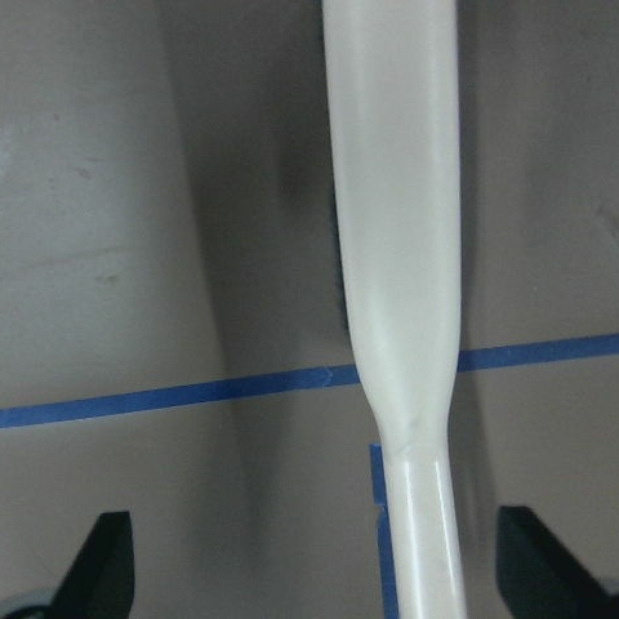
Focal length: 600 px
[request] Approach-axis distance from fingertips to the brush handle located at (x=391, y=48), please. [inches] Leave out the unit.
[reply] 1.1
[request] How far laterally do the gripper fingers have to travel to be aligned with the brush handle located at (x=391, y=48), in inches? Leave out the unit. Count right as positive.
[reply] 0.9
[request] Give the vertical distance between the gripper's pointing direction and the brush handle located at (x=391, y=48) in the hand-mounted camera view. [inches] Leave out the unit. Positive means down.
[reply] -5.2
